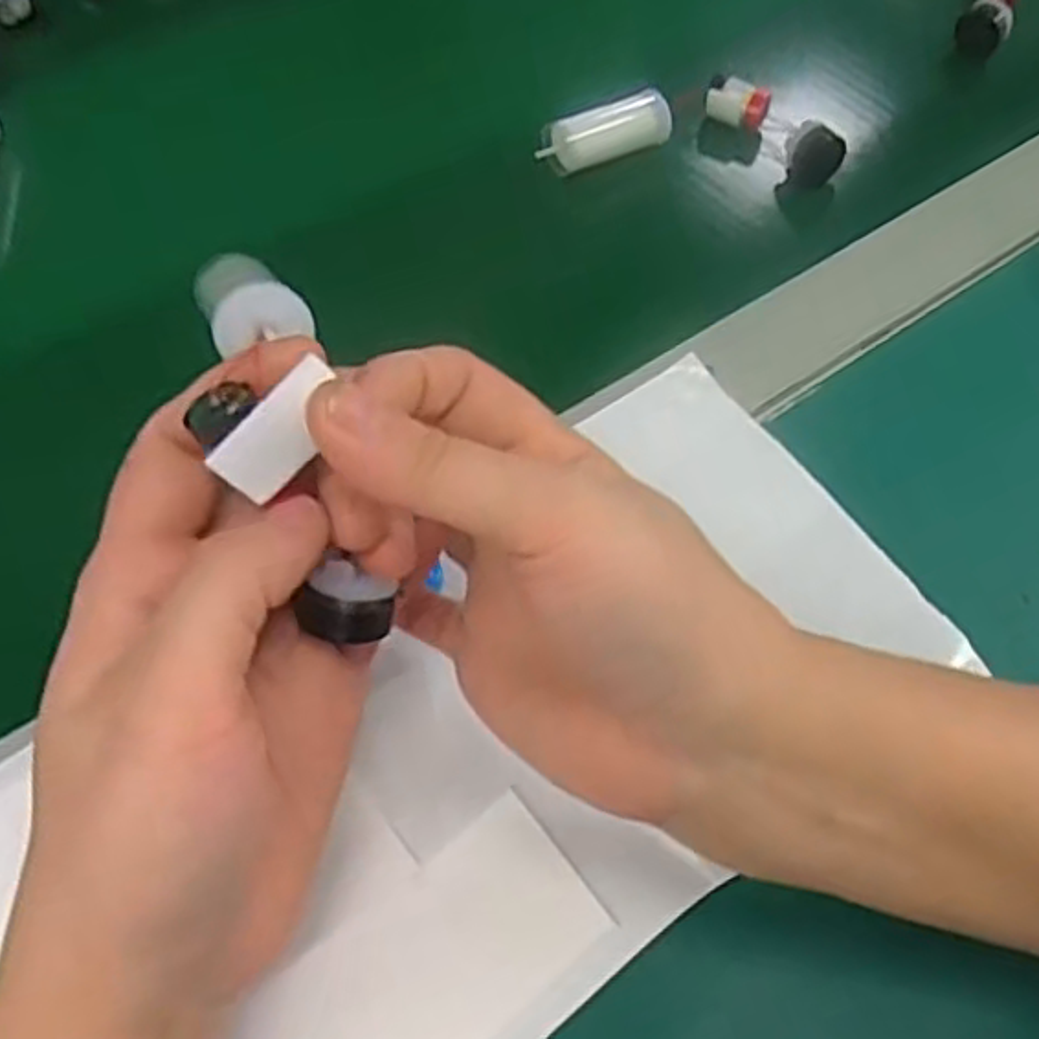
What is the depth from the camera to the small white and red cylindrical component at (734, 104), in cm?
43.9
